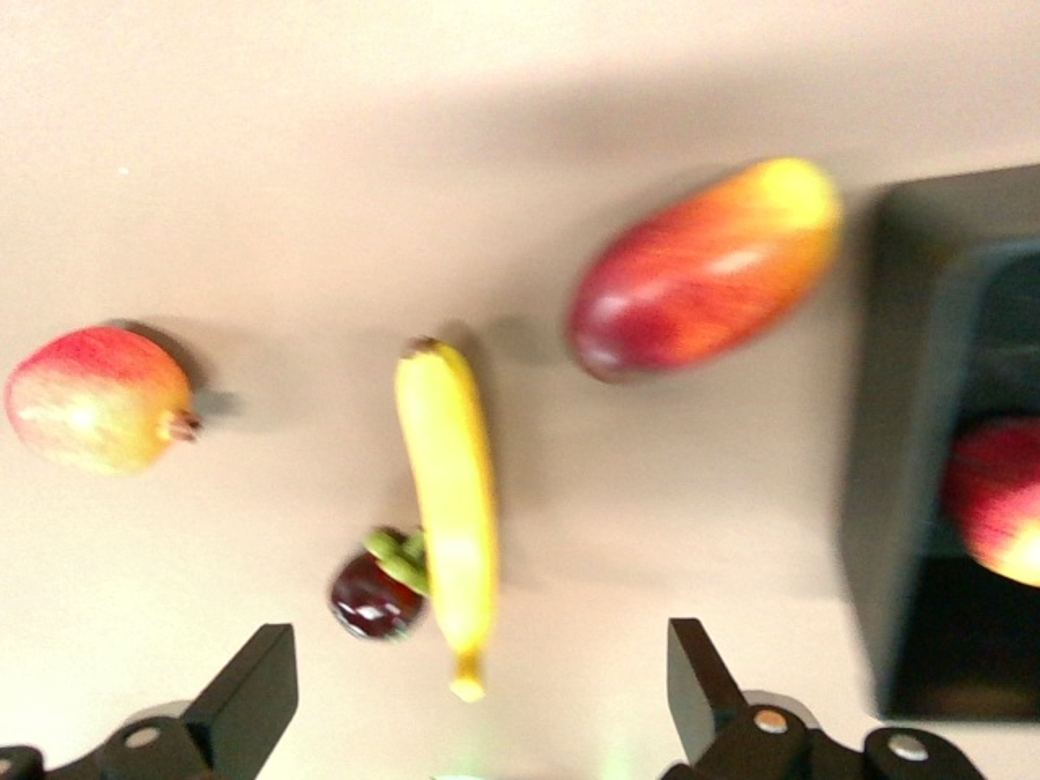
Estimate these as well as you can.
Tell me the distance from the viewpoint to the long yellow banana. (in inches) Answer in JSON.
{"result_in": 13.3}
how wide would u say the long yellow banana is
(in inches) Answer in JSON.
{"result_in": 1.7}
